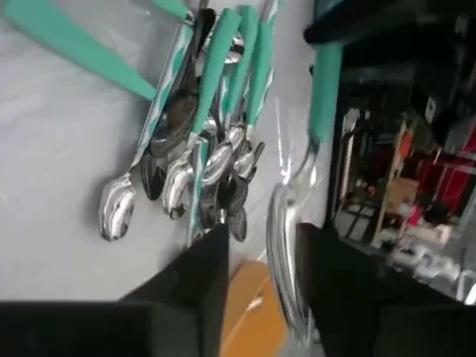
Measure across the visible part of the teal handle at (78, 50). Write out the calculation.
Real span ≈ 1.9 cm
Endpoints: (72, 61), (89, 35)
Span in pixels = √((89 − 72)² + (61 − 35)²) = 31 px
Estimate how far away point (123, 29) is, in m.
0.221
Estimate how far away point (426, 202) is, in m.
4.241
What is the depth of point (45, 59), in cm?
18.5
